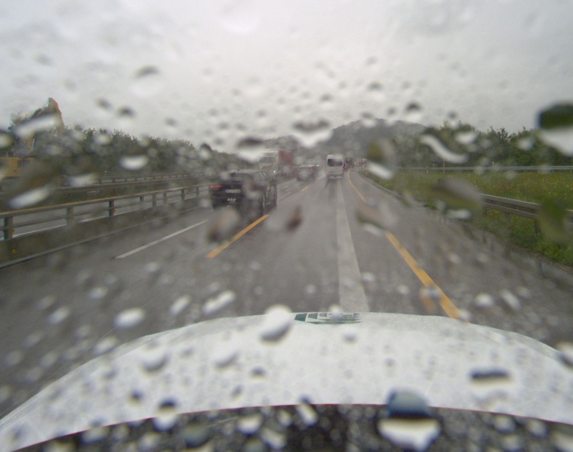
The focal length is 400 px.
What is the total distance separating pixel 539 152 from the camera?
41.3 metres

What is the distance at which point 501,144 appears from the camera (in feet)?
157

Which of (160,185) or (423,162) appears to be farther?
(423,162)

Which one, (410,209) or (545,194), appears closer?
(410,209)

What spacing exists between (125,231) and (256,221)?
3.23 metres

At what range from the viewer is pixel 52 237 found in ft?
26.2

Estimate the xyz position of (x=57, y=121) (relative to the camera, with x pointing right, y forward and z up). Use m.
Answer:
(-21.33, 38.77, 9.83)

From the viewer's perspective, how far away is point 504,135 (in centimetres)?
4817

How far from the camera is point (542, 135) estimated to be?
40336 millimetres

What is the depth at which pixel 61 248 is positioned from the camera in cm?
828

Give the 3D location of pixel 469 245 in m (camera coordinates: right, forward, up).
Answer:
(3.43, 7.37, -0.34)

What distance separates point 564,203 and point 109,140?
69030 mm

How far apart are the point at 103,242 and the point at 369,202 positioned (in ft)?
33.7

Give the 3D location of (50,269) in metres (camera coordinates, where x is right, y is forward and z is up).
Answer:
(-4.42, 8.28, -0.74)

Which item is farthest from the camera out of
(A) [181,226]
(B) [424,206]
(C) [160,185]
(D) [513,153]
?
(D) [513,153]

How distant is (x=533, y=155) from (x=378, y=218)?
41241 millimetres

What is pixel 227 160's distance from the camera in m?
12.9

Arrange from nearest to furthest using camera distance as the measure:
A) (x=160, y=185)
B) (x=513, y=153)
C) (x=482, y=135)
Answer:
1. (x=160, y=185)
2. (x=513, y=153)
3. (x=482, y=135)

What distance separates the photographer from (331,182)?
41.4m

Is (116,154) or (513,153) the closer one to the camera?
(513,153)

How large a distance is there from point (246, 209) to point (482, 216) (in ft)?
23.0

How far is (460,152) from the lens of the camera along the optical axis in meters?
58.8

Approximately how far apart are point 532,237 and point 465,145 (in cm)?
5582
